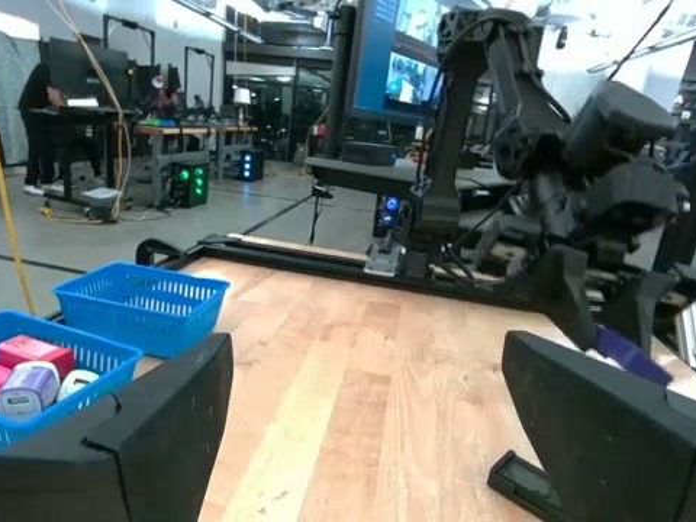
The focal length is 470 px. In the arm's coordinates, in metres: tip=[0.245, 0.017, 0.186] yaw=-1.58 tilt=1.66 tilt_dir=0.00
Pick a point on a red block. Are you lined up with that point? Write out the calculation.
Red block: pixel (21, 350)
Going straight down, the gripper lands: below the image
Error right in the image ≈ -0.235 m
Error up in the image ≈ 0.235 m
Image right, in the arm's axes = (cos(yaw), sin(yaw)) = (cos(-1.58), sin(-1.58)) = (-0.009, -1.000)
Image up, in the arm's axes = (-sin(yaw), cos(yaw)) = (1.000, -0.009)
Move = error right × image right + error up × image up = -0.235 × (-0.009, -1.000) + 0.235 × (1.000, -0.009) = (0.237, 0.233) m
Goal = tip + move = (0.245, 0.017) + (0.237, 0.233) = (0.482, 0.250) m
Distance to move = √(0.237² + 0.233²) = 0.332 m
Lined up (within 0.02 m)? 0.332 ≥ 0.02, so no
